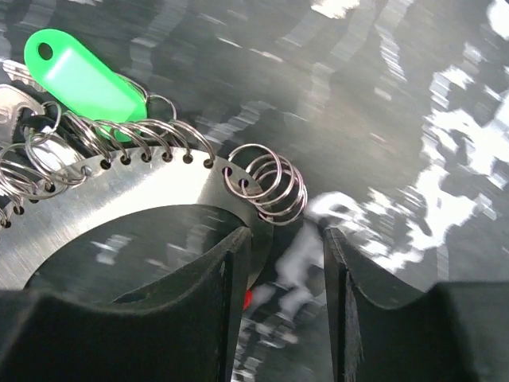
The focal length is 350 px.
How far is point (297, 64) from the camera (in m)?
0.138
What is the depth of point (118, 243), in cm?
14.8
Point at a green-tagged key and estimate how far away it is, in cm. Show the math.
Position in the image: (70, 72)
Endpoints: (65, 104), (100, 61)
Size in pixels = sqrt((100 - 65)**2 + (104 - 61)**2) = 55 px
Actual size ~ 2.1 cm
Depth = focal length * actual size / size in pixels = 350 * 2.1 / 55 = 13.4 cm
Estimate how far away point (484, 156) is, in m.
0.154
